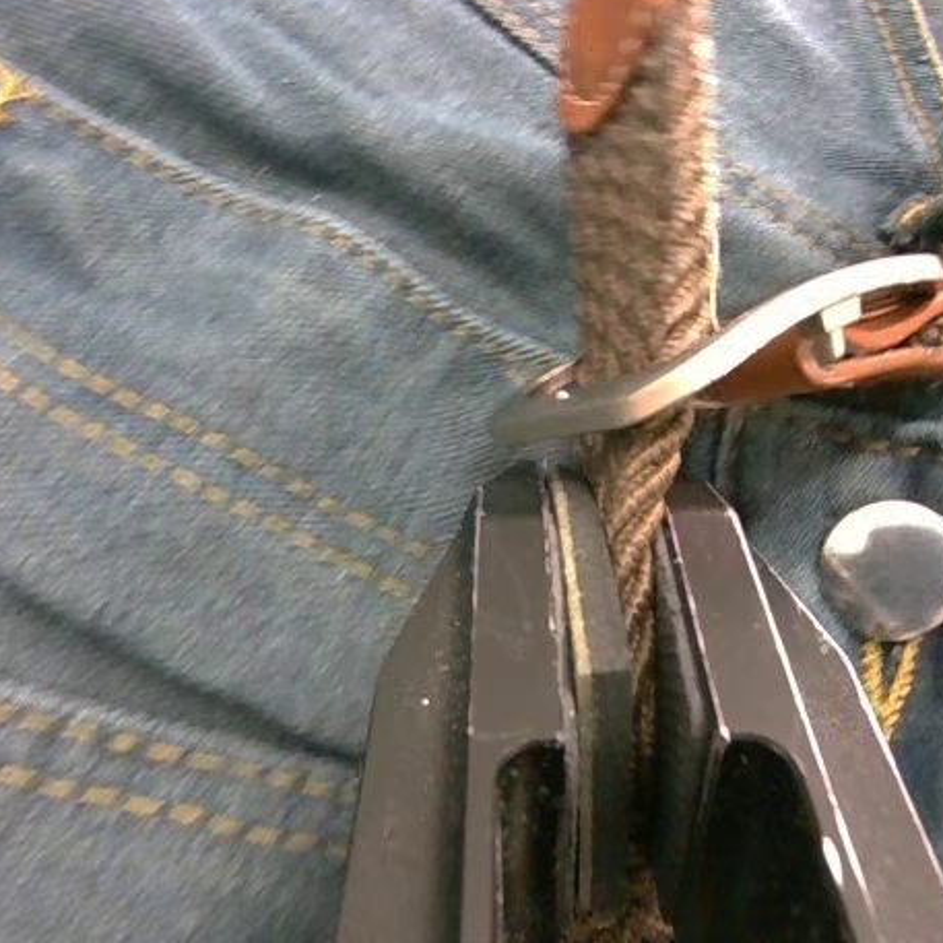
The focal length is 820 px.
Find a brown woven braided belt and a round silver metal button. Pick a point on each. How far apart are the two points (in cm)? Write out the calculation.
Brown woven braided belt: at (640, 306), depth ≈ 7.1 cm
Round silver metal button: at (894, 568), depth ≈ 9.3 cm
Difference in the image plane ≈ 4.1 cm
Depth difference = 9.3 - 7.1 = 2.2 cm
Distance = √(difference in the image plane² + depth difference²) = √(4.1² + 2.2²) = 4.7 cm
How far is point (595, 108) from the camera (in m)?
0.069
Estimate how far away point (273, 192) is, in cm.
11.3
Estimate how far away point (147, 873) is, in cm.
8.1
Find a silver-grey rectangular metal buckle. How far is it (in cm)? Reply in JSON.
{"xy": [725, 355], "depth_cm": 7.0}
